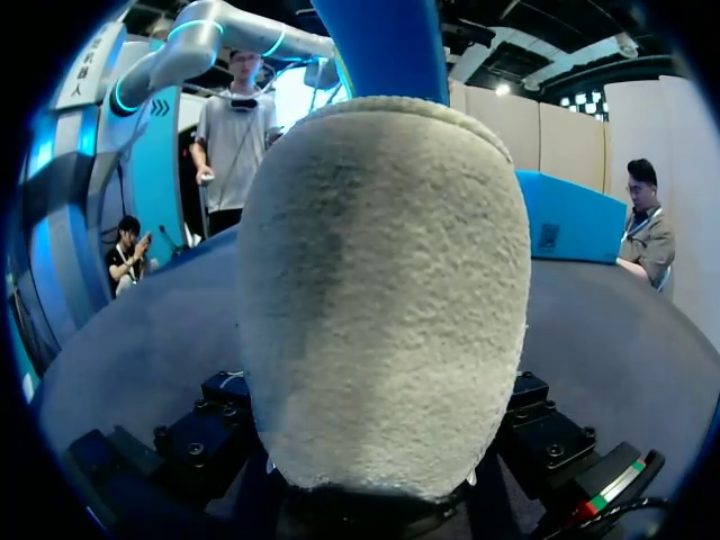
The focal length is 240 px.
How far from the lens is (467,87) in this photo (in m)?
1.644

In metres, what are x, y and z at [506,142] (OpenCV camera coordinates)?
(1.274, -1.310, 1.782)

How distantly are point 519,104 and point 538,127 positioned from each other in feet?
1.010

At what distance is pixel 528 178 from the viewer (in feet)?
1.017

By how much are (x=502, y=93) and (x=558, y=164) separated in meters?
0.910

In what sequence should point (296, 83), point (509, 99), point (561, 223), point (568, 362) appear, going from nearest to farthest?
point (568, 362) < point (561, 223) < point (296, 83) < point (509, 99)

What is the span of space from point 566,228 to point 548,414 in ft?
1.295

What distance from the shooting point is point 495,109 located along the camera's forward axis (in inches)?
65.85

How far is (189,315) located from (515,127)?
264.8cm

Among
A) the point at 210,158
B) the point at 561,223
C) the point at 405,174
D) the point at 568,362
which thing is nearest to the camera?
the point at 405,174

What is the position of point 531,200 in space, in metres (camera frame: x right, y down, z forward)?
(0.253, -0.124, 0.312)

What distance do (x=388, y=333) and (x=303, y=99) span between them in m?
2.006

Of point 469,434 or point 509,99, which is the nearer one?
point 469,434

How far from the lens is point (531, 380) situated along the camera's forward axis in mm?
69

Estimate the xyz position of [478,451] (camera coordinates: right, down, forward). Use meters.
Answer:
(0.029, 0.050, 0.049)

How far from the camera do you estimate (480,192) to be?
4.6cm

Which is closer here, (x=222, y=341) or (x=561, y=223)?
(x=222, y=341)

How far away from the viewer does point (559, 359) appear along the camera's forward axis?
13.3 centimetres

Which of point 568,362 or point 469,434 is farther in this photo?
point 568,362

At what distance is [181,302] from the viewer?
0.658ft

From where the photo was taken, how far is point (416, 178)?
0.143 ft

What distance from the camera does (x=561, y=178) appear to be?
1698mm

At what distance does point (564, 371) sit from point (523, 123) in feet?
8.470
